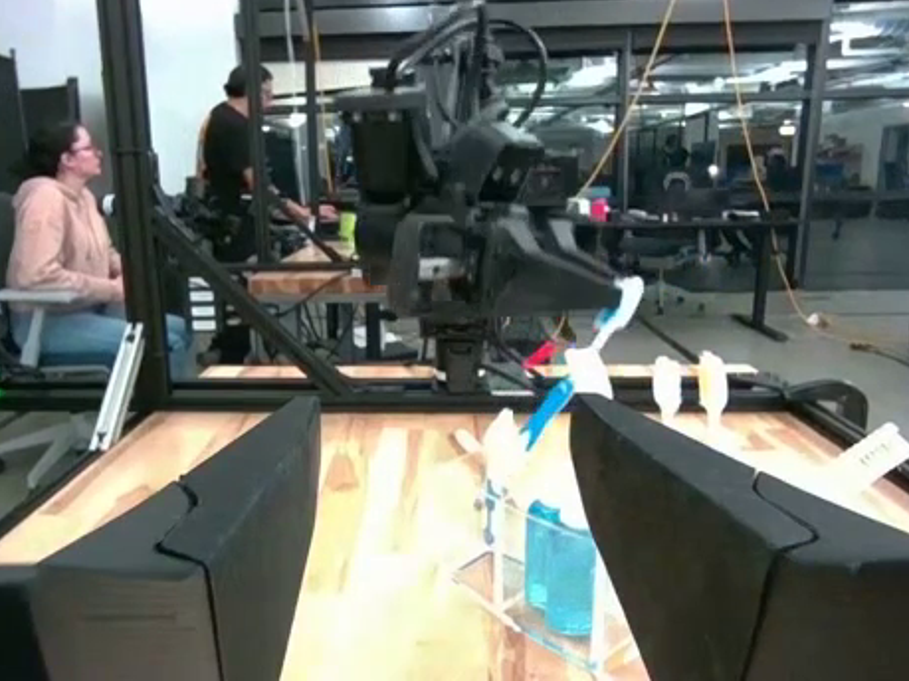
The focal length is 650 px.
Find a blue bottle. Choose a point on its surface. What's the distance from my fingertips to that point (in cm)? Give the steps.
Where the fingertips would meet: pixel (460, 432), depth ~ 10.9 cm
Blue bottle: pixel (545, 515), depth ~ 38.7 cm
Forward = object depth - fingertip depth = 38.7 - 10.9 = 27.8 cm
Right of the fingertips ~ 7.8 cm
Down from the fingertips ~ 9.8 cm
Distance = sqrt(forward**2 + right**2 + down**2) = sqrt(27.8**2 + 7.8**2 + 9.8**2) = 30.5 cm
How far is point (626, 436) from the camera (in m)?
0.092
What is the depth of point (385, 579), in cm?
43.5
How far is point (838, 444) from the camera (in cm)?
62.3
